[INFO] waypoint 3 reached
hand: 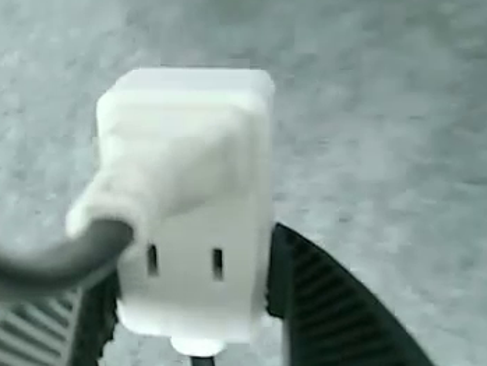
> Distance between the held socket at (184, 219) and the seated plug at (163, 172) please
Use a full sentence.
The distance of the held socket at (184, 219) from the seated plug at (163, 172) is about 14 mm.
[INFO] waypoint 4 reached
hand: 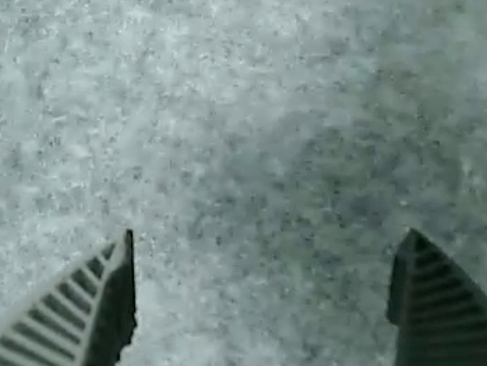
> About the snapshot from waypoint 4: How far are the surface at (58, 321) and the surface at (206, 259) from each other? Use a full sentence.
The surface at (206, 259) lies at a distance from the surface at (58, 321) of about 68 mm.
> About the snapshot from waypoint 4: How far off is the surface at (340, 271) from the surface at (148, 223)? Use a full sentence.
The distance of the surface at (148, 223) from the surface at (340, 271) is about 50 mm.
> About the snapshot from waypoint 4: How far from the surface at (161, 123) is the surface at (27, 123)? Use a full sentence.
The distance from the surface at (27, 123) to the surface at (161, 123) is 37 mm.
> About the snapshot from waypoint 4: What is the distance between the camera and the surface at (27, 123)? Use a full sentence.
The camera's distance to the surface at (27, 123) comes out to 167 mm.
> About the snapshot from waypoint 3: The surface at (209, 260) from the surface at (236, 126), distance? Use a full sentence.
In the real scene, the surface at (209, 260) and the surface at (236, 126) are separated by 25 mm, point to point.
